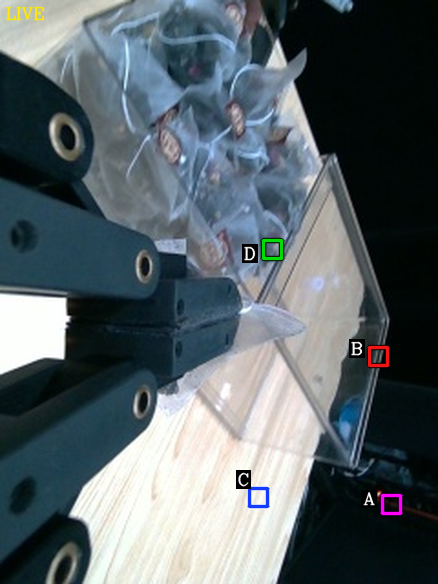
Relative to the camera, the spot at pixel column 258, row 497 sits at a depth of 409 mm.
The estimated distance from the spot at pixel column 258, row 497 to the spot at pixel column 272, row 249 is 290 mm.
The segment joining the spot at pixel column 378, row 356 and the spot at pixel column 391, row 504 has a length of 1721 mm.
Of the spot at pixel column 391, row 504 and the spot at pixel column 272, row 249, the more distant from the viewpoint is the spot at pixel column 391, row 504.
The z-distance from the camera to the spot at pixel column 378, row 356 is 374 mm.
